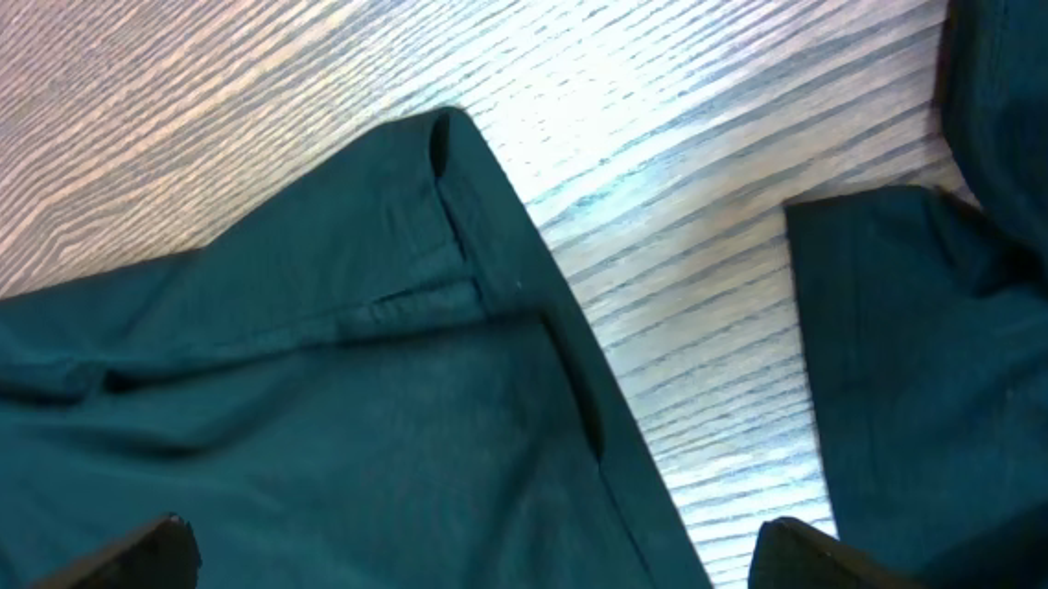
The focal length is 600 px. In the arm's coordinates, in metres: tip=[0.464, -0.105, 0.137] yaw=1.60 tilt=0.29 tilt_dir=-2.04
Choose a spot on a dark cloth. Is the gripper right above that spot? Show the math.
Dark cloth: pixel (325, 385)
Going straight down, the gripper lands at: (571, 319)
Offset right in the picture: about -0.105 m
Offset up in the picture: about -0.038 m
Picture right, in the arm's axes = (cos(yaw), sin(yaw)) = (cos(1.60), sin(1.60)) = (-0.029, 1.000)
Picture up, in the arm's axes = (-sin(yaw), cos(yaw)) = (-1.000, -0.029)
Move = offset right * picture right + offset up * picture up = -0.105 * (-0.029, 1.000) + (-0.038) * (-1.000, -0.029) = (0.041, -0.104) m
New position = tip + move = (0.464, -0.105) + (0.041, -0.104) = (0.505, -0.209) m
Length of the move = sqrt(0.041^2 + (-0.104)^2) = 0.112 m
Lined up (within 0.02 m)? 0.112 >= 0.02, so no
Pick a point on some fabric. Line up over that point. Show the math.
Fabric: pixel (931, 277)
Going straight down, the gripper lands at: (571, 319)
Offset right in the picture: about 0.113 m
Offset up in the picture: about 0.023 m
Picture right, in the arm's axes = (cos(yaw), sin(yaw)) = (cos(1.60), sin(1.60)) = (-0.029, 1.000)
Picture up, in the arm's axes = (-sin(yaw), cos(yaw)) = (-1.000, -0.029)
Move = offset right * picture right + offset up * picture up = 0.113 * (-0.029, 1.000) + 0.023 * (-1.000, -0.029) = (-0.026, 0.112) m
New position = tip + move = (0.464, -0.105) + (-0.026, 0.112) = (0.438, 0.007) m
Length of the move = sqrt((-0.026)^2 + 0.112^2) = 0.115 m
Already lined up (within 0.02 m)? 0.115 >= 0.02, so no
